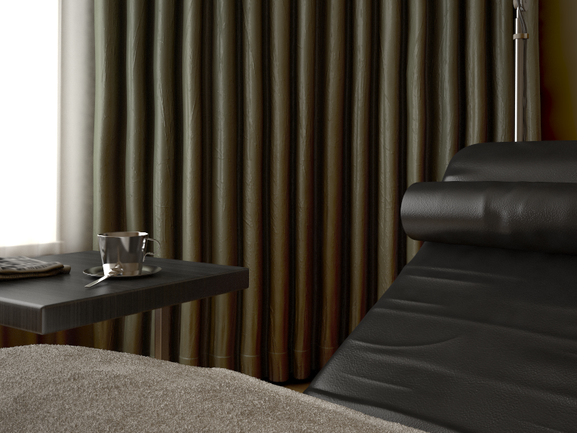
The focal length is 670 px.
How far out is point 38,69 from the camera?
6.97 ft

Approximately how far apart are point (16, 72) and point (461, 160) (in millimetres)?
1425

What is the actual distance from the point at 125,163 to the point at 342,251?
0.81m

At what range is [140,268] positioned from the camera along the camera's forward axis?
4.36ft

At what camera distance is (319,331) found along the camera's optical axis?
2.36 m

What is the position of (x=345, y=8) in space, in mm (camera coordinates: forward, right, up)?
(2238, 194, 713)

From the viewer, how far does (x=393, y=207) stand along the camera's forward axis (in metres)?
2.28

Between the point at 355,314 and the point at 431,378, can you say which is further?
the point at 355,314

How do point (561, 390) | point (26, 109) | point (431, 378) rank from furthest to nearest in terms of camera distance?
1. point (26, 109)
2. point (431, 378)
3. point (561, 390)

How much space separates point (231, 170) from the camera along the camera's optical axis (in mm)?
2194

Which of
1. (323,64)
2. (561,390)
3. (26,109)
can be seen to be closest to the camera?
(561,390)

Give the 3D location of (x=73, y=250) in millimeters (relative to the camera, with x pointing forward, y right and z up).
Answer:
(2265, -719, -110)

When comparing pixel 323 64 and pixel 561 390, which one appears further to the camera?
pixel 323 64

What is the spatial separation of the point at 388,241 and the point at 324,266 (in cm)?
23

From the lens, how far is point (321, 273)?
2.33 meters

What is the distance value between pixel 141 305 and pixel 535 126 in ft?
5.10

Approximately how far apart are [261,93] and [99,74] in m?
0.54

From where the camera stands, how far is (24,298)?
109 cm

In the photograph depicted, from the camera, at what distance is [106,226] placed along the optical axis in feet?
7.34

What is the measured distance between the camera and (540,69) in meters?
2.42

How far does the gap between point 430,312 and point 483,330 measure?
0.12 metres

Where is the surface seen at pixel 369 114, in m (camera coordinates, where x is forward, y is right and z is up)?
(2.30, 0.28, 0.36)

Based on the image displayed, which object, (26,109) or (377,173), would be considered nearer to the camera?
(26,109)
